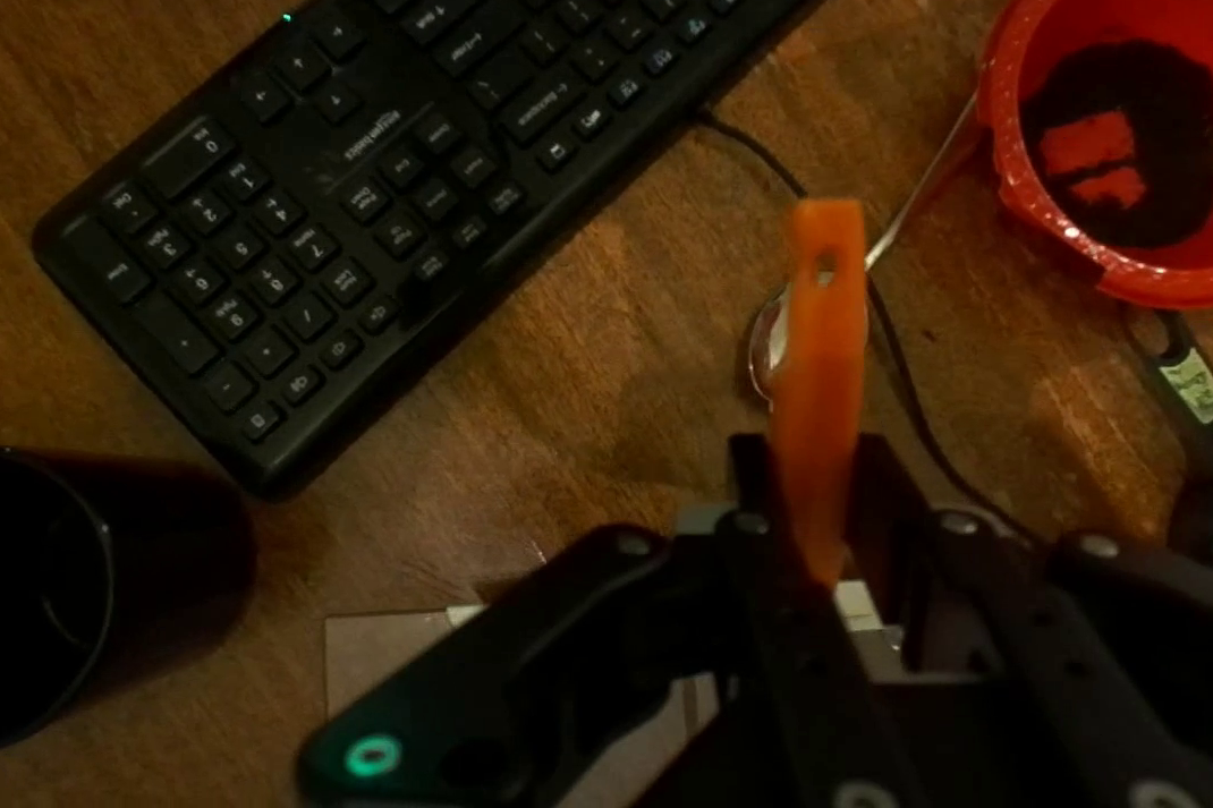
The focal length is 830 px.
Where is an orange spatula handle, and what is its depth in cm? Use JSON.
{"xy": [824, 331], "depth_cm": 14.7}
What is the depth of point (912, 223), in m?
0.35
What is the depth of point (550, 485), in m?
0.33
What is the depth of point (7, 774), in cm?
30.3
